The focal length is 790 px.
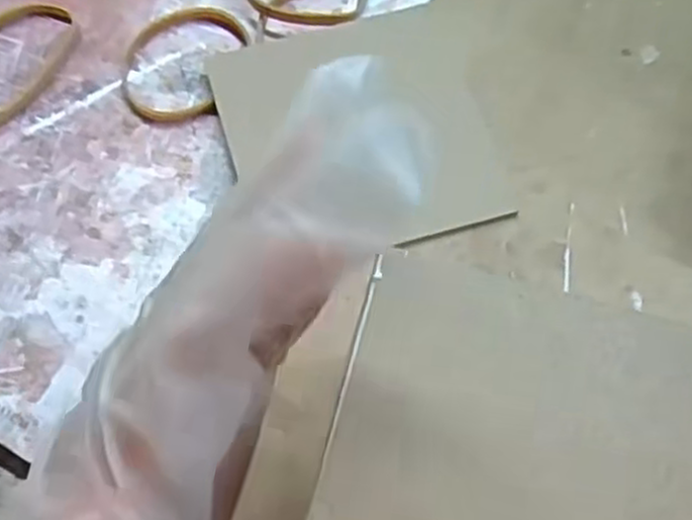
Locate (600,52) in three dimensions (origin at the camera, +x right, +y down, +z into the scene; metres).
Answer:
(0.111, -0.091, 0.363)

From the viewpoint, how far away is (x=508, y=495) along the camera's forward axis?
0.589 ft

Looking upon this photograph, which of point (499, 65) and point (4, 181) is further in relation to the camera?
point (499, 65)

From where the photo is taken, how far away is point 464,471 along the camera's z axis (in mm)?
181

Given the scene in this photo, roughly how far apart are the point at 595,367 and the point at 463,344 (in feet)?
0.102

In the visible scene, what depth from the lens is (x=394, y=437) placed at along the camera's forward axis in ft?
0.600

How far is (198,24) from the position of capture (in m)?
0.358

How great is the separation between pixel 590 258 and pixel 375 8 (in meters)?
0.148

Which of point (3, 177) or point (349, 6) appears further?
point (349, 6)

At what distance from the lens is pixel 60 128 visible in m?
0.332

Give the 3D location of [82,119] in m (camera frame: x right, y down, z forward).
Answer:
(-0.114, -0.061, 0.335)

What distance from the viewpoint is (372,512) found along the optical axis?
0.176m

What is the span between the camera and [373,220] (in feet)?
0.494

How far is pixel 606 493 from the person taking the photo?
18.1 cm

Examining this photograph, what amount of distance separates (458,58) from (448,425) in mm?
213

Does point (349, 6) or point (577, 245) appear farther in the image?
point (349, 6)

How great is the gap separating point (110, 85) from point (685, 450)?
0.267 metres

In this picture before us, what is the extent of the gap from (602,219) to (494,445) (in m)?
0.175

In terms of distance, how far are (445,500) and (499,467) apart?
15 mm

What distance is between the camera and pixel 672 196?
33.8 cm

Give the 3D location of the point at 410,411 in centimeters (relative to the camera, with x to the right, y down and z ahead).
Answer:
(1.5, 3.6, 18.6)
